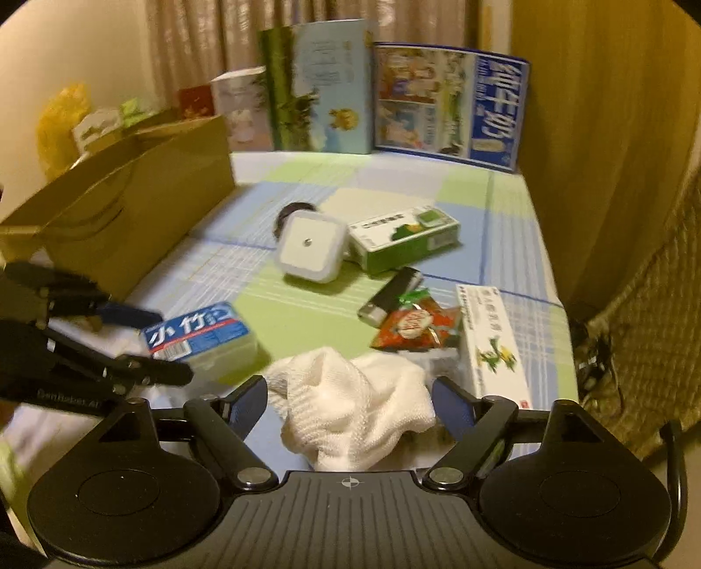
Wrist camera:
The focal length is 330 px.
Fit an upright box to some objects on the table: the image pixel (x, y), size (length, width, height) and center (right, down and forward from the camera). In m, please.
1. red snack packet: [419, 323], [0.060, 0.059, 0.033], [0.056, 0.028, 0.254] m

